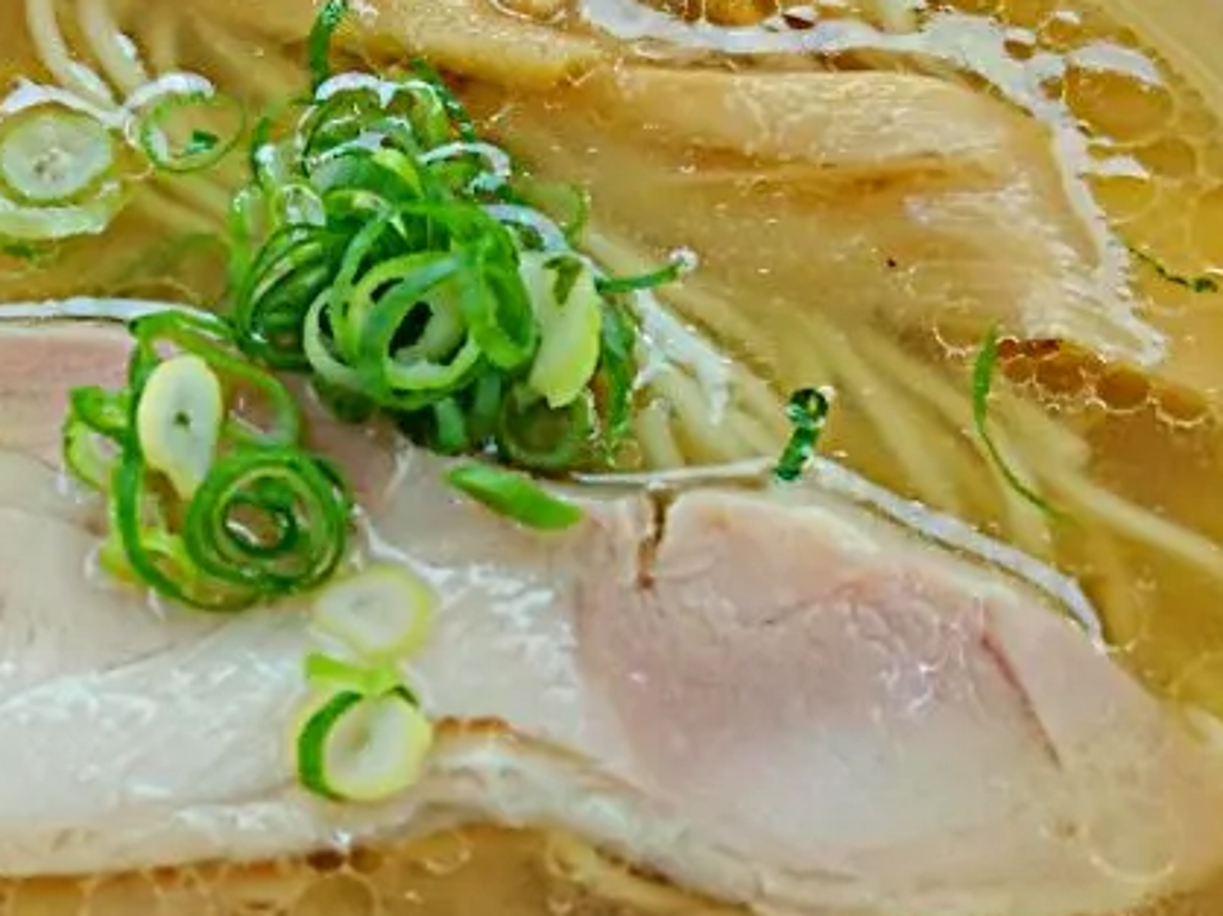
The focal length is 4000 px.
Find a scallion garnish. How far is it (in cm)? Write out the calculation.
Position in the image: (428, 273)
Opposite edges: (267, 118), (612, 455)
Size in the image = √((612 - 267)² + (455 - 118)²) = 482 px
Actual size ≈ 3.4 cm
Depth = focal length × actual size / size in the image = 4000 × 3.4 / 482 = 28.2 cm
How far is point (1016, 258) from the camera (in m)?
0.305
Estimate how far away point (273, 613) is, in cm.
28.5
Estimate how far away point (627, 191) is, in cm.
31.2
